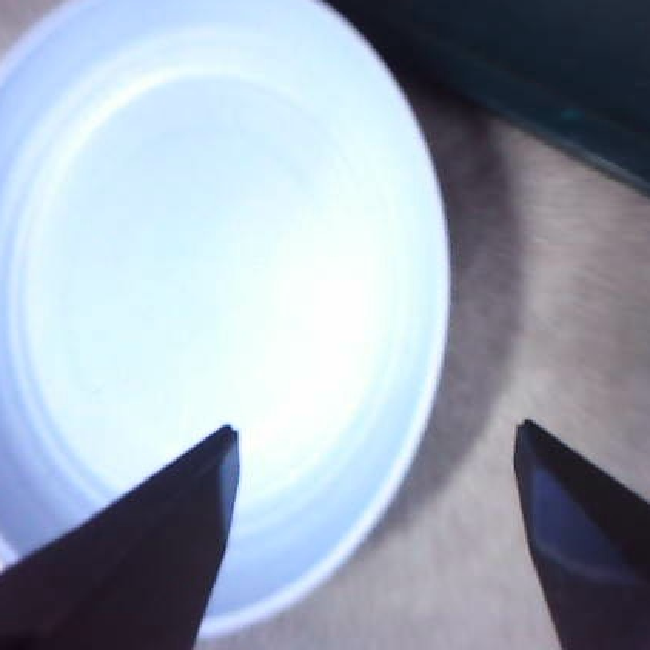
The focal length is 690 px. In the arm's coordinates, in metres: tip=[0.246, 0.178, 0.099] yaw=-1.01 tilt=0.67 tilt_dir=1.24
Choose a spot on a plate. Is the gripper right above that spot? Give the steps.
Plate: at (187, 233)
Where the gripper would land: (500, 420)
Error right in the image ≈ -0.108 m
Error up in the image ≈ 0.059 m
Image right, in the arm's axes = (cos(yaw), sin(yaw)) = (cos(-1.01), sin(-1.01)) = (0.532, -0.847)
Image up, in the arm's axes = (-sin(yaw), cos(yaw)) = (0.847, 0.532)
Move = error right × image right + error up × image up = -0.108 × (0.532, -0.847) + 0.059 × (0.847, 0.532) = (-0.007, 0.123) m
New position = tip + move = (0.246, 0.178) + (-0.007, 0.123) = (0.239, 0.301) m
Distance to move = √((-0.007)² + 0.123²) = 0.123 m
Lined up (within 0.02 m)? 0.123 ≥ 0.02, so no
